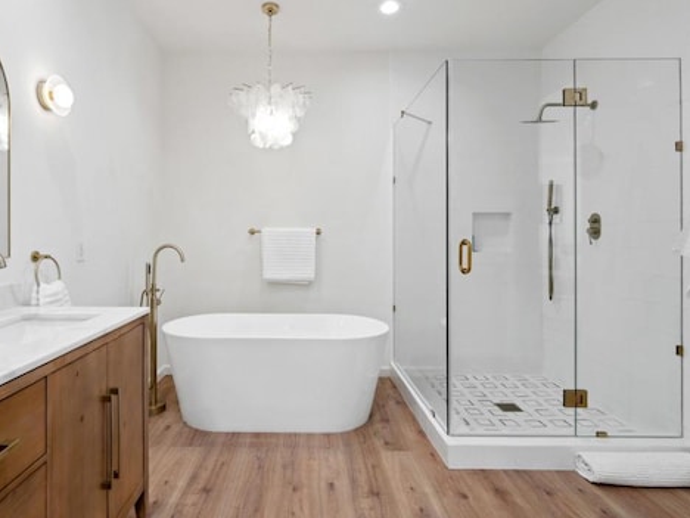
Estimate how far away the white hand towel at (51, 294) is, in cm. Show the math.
Edge pixels: (30, 296), (70, 296)
True span ≈ 15.8 cm
Span in pixels = 70 - 30 = 40 px
Focal length ≈ 430 px
Distance from the camera = focal length * true span / span in pixels = 430 * 15.8 / 40 = 169.8 cm
